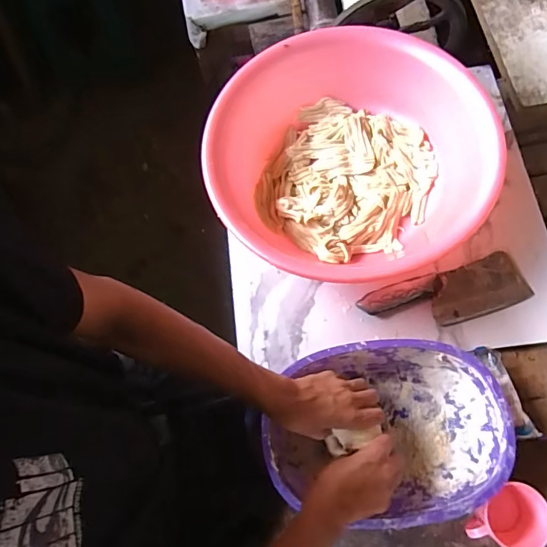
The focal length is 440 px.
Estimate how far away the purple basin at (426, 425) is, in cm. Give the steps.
Edges: (260, 431), (515, 431)
Physical size ~ 34.2 cm
Size in pixels = 515 - 260 = 255 px
Distance from the camera = focal length * physical size / size in pixels = 440 * 34.2 / 255 = 59.0 cm
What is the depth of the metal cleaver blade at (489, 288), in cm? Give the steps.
Edges: (432, 311), (522, 274)
Physical size ~ 14.5 cm
Size in pixels = sqrt((522 - 432)**2 + (311 - 274)**2) = 97 px
Distance from the camera = focal length * physical size / size in pixels = 440 * 14.5 / 97 = 65.8 cm
